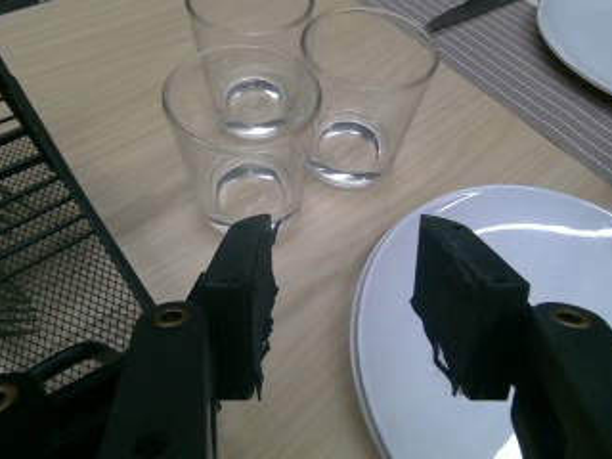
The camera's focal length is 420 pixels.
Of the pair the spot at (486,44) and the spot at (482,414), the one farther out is the spot at (486,44).
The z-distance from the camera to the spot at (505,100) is 33.1 cm.
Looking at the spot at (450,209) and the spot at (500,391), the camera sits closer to the spot at (500,391).
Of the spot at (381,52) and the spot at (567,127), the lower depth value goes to the spot at (381,52).
